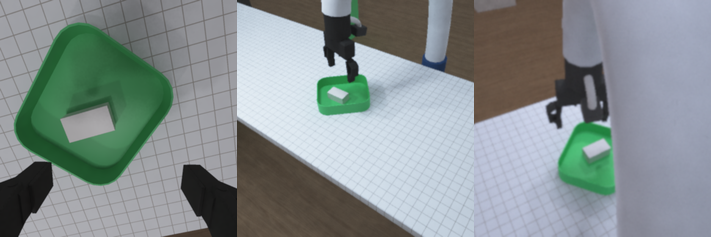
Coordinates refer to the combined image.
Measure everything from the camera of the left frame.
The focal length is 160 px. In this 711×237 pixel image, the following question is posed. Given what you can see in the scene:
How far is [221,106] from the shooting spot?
9.06 inches

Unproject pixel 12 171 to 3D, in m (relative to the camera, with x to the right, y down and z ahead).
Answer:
(-0.171, 0.086, 0.262)

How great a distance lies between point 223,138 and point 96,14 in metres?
0.246

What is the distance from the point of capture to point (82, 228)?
0.955ft

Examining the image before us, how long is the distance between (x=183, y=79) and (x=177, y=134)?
0.260 feet

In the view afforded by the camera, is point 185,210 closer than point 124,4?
No

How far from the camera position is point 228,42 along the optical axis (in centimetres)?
20.8

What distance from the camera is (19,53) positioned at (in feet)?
0.704

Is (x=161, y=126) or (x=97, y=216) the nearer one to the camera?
(x=161, y=126)

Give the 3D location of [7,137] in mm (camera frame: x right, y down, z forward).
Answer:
(-169, 29, 246)

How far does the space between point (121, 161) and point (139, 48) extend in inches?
6.30

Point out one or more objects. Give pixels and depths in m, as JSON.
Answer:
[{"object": "block", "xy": [88, 122], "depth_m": 0.208}, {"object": "tray", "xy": [85, 84], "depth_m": 0.221}]

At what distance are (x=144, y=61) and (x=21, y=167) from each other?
24.5 centimetres

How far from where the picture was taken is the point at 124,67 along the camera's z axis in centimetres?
21.5

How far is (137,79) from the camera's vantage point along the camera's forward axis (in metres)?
0.219

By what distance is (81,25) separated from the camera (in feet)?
0.568

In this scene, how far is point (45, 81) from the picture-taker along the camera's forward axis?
211mm

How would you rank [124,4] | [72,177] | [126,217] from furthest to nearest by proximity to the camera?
[126,217] > [72,177] > [124,4]
